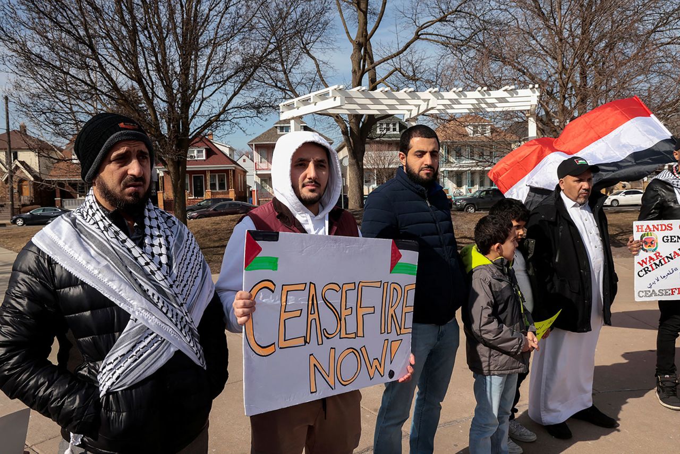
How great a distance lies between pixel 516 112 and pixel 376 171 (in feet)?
78.6

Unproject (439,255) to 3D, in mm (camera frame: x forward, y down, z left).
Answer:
(2715, 161, -563)

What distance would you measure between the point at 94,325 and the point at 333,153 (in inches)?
50.0

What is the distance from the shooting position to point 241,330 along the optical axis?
198 cm

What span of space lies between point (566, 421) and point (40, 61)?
403 inches

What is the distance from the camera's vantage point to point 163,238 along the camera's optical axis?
182cm

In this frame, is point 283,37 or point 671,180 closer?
point 671,180

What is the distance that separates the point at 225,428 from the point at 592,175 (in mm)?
3274

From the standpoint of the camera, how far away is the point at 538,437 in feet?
11.2

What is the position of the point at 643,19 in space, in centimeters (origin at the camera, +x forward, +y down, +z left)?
(1040, -449, -656)

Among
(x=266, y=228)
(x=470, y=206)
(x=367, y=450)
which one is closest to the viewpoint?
(x=266, y=228)

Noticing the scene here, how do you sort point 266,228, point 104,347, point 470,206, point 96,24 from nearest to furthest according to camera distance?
point 104,347 < point 266,228 < point 96,24 < point 470,206

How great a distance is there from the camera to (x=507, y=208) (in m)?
3.06

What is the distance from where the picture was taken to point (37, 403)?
1536mm

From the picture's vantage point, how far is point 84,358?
5.42 ft

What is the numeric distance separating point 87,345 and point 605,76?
10571 millimetres

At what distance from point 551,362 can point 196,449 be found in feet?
8.80

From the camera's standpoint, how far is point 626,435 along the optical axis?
3.43 m

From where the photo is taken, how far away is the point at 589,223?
3.48m

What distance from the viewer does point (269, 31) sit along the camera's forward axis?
11148mm

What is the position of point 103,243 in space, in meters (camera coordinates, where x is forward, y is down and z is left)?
(1.66, 0.06, 0.81)

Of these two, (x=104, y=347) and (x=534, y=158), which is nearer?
(x=104, y=347)

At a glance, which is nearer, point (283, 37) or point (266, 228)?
point (266, 228)
